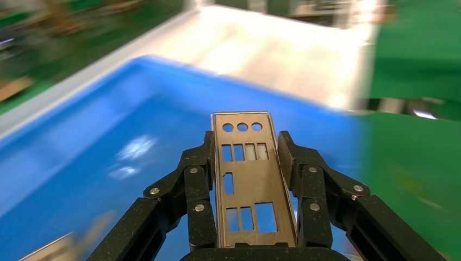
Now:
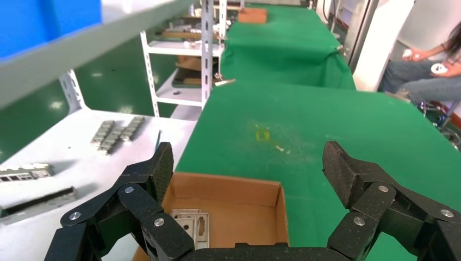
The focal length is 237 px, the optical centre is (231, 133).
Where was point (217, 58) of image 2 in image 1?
hidden
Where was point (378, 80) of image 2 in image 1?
out of view
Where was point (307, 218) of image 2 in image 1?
out of view
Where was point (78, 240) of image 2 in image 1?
on the gripper
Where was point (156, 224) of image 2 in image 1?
on the gripper
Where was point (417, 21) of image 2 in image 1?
out of view
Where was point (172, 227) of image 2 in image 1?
on the gripper
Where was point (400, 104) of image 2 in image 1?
out of view
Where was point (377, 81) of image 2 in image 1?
out of view
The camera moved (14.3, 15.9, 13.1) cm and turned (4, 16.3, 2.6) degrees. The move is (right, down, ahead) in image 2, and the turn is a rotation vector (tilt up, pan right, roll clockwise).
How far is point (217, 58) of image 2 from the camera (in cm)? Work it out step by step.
Same point in image 1: hidden, so can't triangulate
Estimated depth ~ 166.3 cm
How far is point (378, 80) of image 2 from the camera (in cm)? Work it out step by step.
Same point in image 1: out of view, so can't triangulate
Estimated depth ~ 176.6 cm
